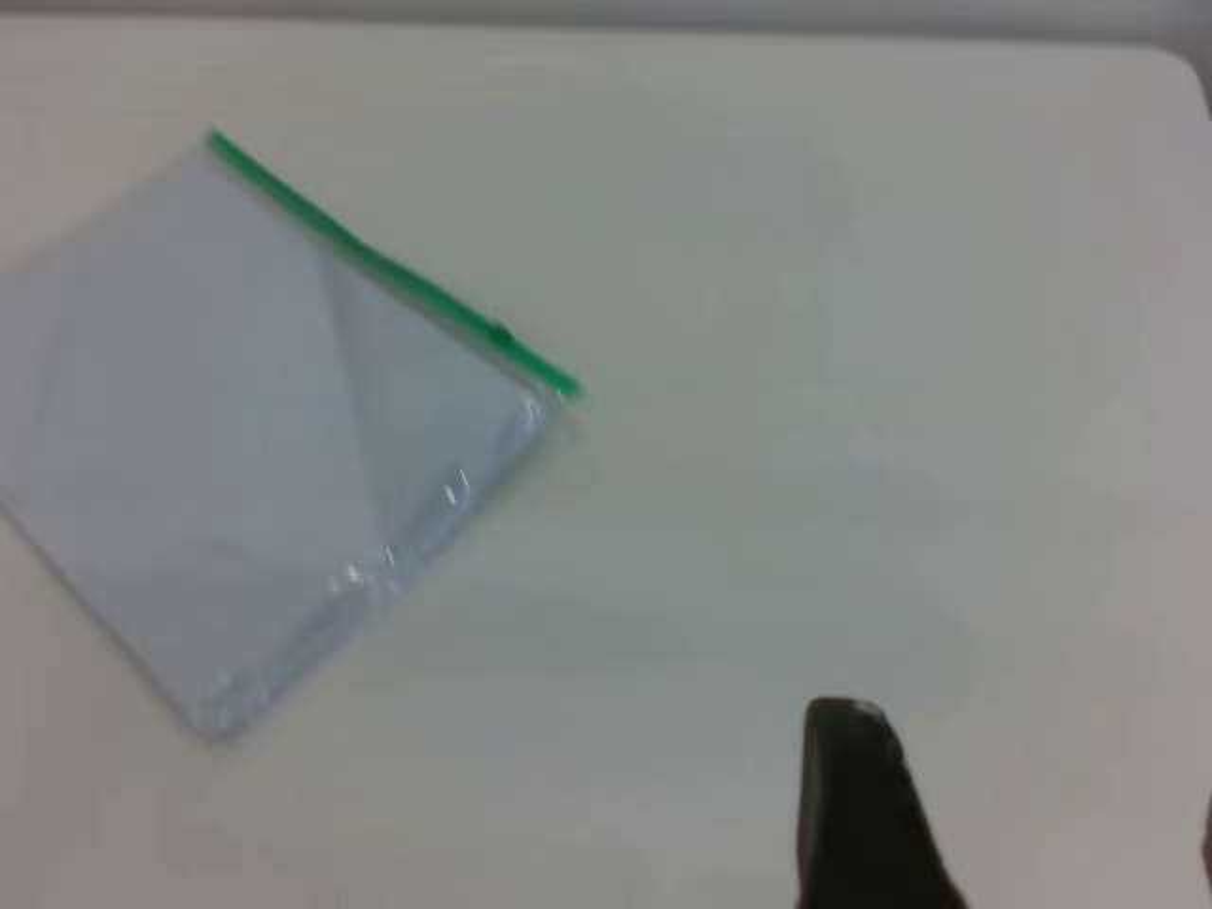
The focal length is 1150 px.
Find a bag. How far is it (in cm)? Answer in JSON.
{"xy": [266, 436], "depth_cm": 58.6}
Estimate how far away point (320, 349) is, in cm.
61.2
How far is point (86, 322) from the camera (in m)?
0.629
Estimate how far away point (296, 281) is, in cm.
63.6
